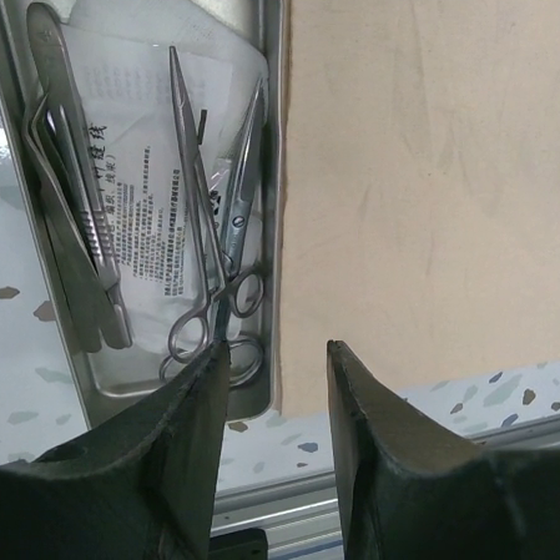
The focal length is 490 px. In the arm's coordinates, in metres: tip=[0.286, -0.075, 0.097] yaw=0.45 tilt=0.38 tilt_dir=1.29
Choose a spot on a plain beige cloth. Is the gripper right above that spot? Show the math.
Plain beige cloth: at (452, 248)
Spot straight below the gripper: (238, 227)
Gap right in the image ≈ 0.113 m
Gap up in the image ≈ -0.030 m
Image right, in the arm's axes = (cos(yaw), sin(yaw)) = (cos(0.45), sin(0.45)) = (0.900, 0.435)
Image up, in the arm's axes = (-sin(yaw), cos(yaw)) = (-0.435, 0.900)
Move = gap right × image right + gap up × image up = 0.113 × (0.900, 0.435) + (-0.030) × (-0.435, 0.900) = (0.115, 0.022) m
Target = tip + move = (0.286, -0.075) + (0.115, 0.022) = (0.401, -0.053) m
Distance to move = √(0.115² + 0.022²) = 0.117 m
Lined up (within 0.02 m)? 0.117 ≥ 0.02, so no
